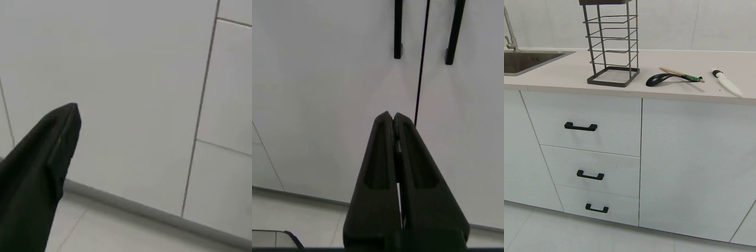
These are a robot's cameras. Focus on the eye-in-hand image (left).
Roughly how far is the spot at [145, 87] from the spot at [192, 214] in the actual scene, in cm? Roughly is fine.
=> about 28 centimeters
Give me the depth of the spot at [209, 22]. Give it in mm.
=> about 502 millimeters
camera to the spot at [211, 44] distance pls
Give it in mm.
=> about 519 millimeters
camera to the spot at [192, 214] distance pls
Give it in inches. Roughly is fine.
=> about 28 inches
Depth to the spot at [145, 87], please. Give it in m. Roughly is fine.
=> about 0.61 meters
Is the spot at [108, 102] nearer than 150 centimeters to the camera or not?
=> yes
